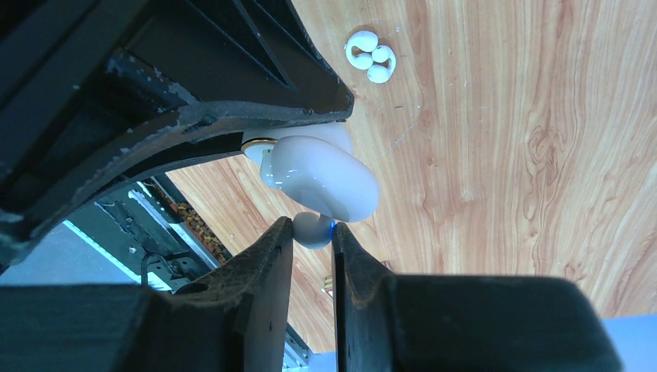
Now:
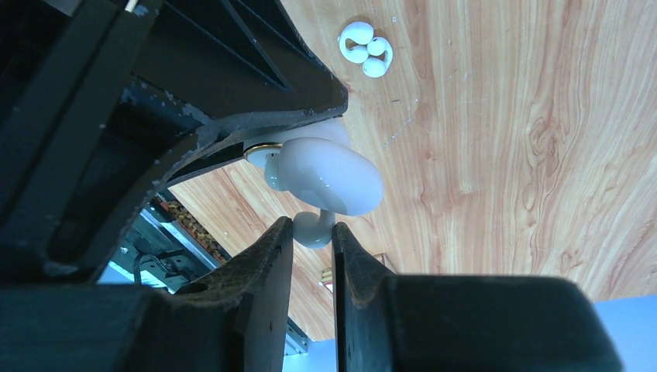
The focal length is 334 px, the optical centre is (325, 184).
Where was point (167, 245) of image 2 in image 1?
[174, 247]
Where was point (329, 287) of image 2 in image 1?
[331, 293]
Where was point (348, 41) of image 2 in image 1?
[354, 48]
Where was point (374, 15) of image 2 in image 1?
[379, 25]
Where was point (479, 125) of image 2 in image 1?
[479, 132]
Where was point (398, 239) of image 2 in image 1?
[401, 246]
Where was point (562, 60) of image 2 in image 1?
[557, 70]
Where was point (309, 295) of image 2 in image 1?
[312, 304]
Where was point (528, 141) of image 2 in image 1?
[527, 149]
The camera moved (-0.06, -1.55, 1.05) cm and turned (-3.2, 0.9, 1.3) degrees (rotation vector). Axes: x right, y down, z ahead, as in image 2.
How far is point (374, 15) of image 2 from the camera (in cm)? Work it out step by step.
Match in image 1: (379, 25)
Lens distortion: small
Corrected for the turn = (379, 25) rotated by (3.2, -0.9, -1.3) degrees = (371, 1)
Parallax in y = 1 - 15 = -14 px
Pixels from centre = 1 - 184 = -183 px
Depth = (focal length * move down - pixels from centre * move ahead) / parallax = (334 * (-1.55) - (-183) * 1.05) / (-14) = (-517.7 - (-192.15)) / (-14) = -325.55 / (-14) = 23.3 cm
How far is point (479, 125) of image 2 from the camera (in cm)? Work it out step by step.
Match in image 1: (479, 132)
Lens distortion: small
Corrected for the turn = (479, 132) rotated by (3.2, -0.9, -1.3) degrees = (473, 110)
Parallax in y = 110 - 125 = -15 px
Pixels from centre = 110 - 184 = -74 px
Depth = (focal length * move down - pixels from centre * move ahead) / parallax = (334 * (-1.55) - (-74) * 1.05) / (-15) = (-517.7 - (-77.7)) / (-15) = -440 / (-15) = 29.3 cm
